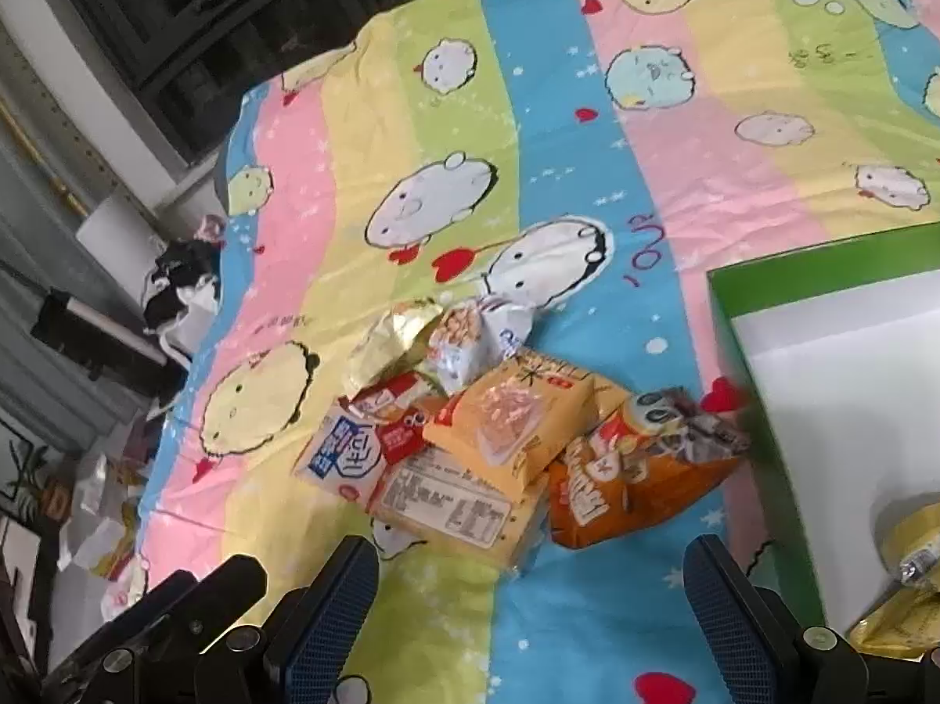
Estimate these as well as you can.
Where, right or left, would the green box near (851, 261) be in a top-bottom flipped copy of the picture?
Right

If the camera panned left, would the orange bag near (632, 480)'s distance from the centre of the view grow?
Yes

